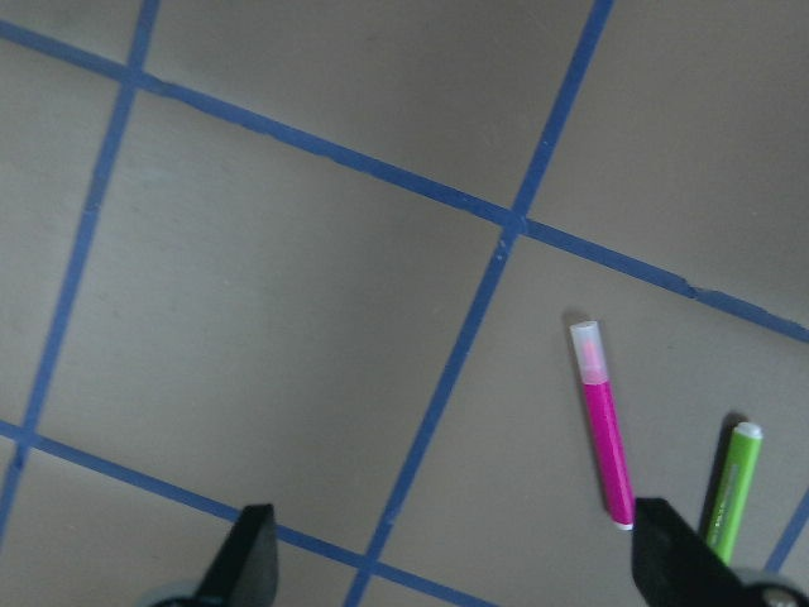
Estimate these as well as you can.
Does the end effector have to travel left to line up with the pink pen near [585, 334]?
no
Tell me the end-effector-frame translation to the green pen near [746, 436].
It's 18.8 cm right, 4.1 cm down and 18.3 cm forward.
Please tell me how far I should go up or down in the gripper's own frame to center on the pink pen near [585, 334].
1.8 cm up.
